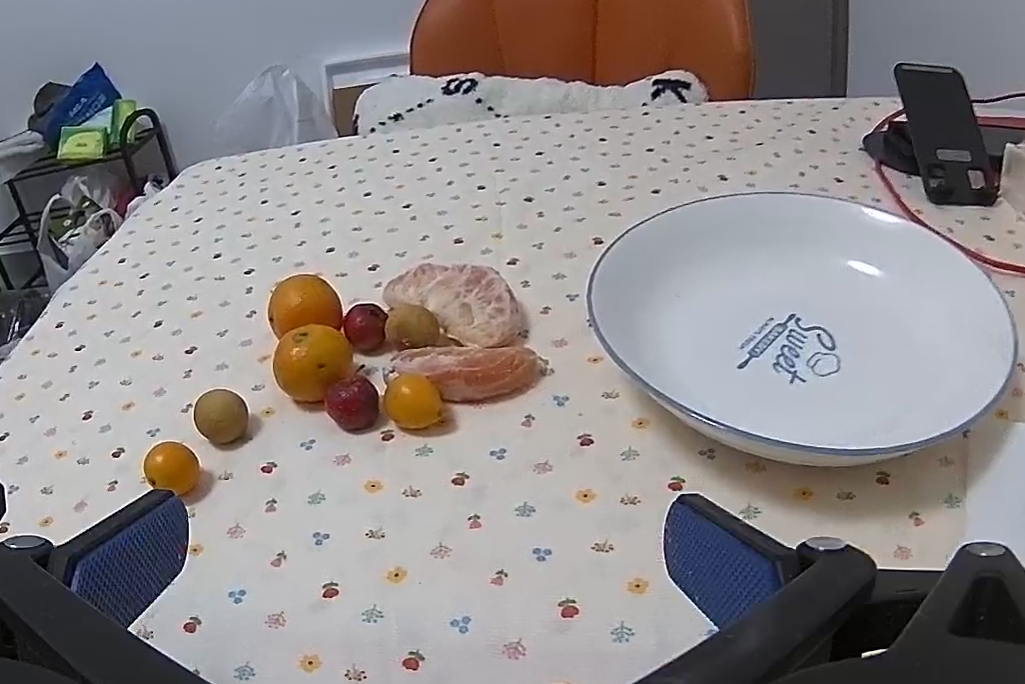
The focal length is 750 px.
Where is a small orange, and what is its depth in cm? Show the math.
Position in the image: (303, 301)
Opposite edges: (267, 309), (339, 299)
Size in the image = sqrt((339 - 267)^2 + (309 - 299)^2) = 73 px
Real size ≈ 3.8 cm
Depth = focal length * real size / size in the image = 750 * 3.8 / 73 = 39.0 cm
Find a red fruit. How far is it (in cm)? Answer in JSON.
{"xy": [364, 323], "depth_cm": 38.5}
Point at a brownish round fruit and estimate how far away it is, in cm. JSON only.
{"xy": [414, 328], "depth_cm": 38.0}
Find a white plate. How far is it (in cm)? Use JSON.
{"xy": [802, 328], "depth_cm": 33.7}
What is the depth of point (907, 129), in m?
0.49
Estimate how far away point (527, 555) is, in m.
0.27
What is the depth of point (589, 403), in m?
0.33
